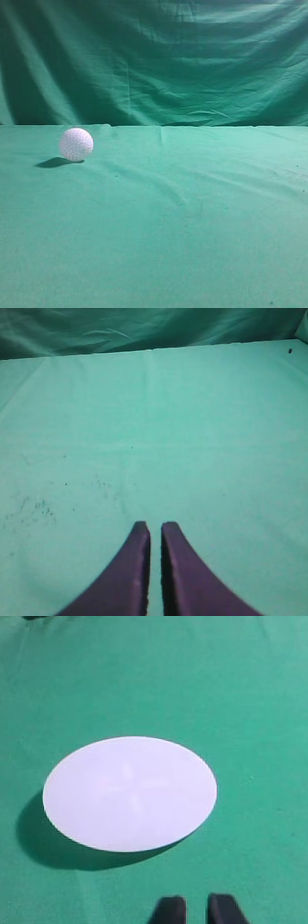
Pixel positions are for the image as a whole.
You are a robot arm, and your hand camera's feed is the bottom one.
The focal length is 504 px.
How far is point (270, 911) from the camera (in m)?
0.266
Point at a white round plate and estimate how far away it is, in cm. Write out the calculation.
Position in the image: (129, 793)
Opposite edges: (42, 794), (217, 794)
Span in pixels = 217 - 42 = 175 px
True span ≈ 11.9 cm
Depth = focal length × true span / span in pixels = 504 × 11.9 / 175 = 34.3 cm
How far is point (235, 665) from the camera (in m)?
0.488
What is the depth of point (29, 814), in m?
0.351
